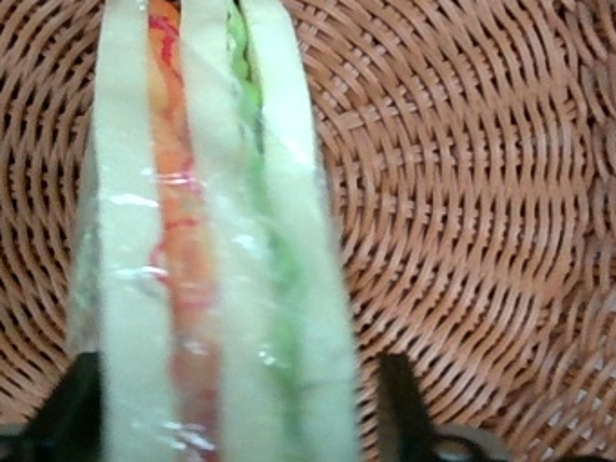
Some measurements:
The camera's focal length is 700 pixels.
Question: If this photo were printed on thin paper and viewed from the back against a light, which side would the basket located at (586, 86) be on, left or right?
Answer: left

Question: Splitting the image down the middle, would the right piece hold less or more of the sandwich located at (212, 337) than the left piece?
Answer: less

